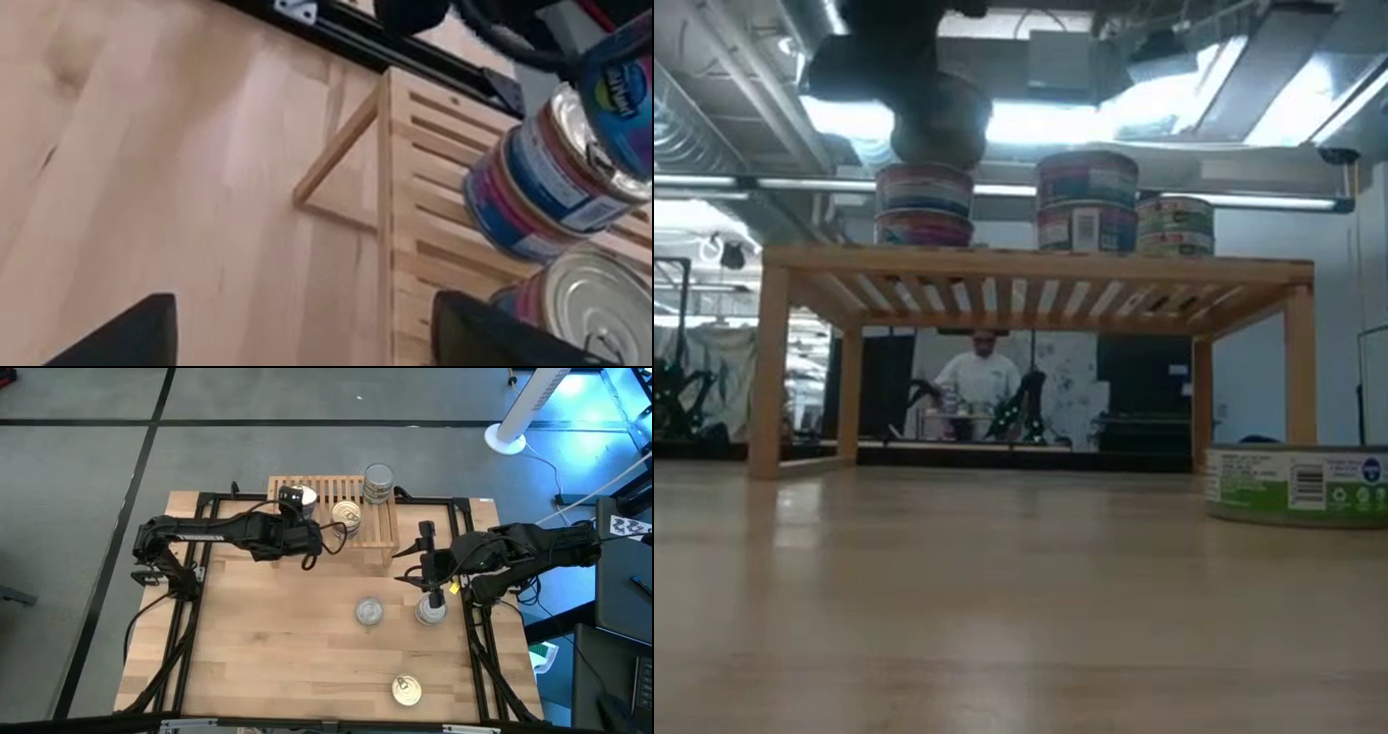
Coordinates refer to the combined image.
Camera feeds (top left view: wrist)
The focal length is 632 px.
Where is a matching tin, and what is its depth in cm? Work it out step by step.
Pixel: (535, 188)
Opposite edges: (498, 249), (599, 148)
Span in pixels = √((599 − 498)² + (249 − 148)²) = 143 px
Physical span ≈ 8.8 cm
Distance = focal length × physical span / span in pixels = 632 × 8.8 / 143 = 38.9 cm
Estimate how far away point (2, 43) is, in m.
0.565
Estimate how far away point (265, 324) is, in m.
0.516
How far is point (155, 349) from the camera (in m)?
0.090
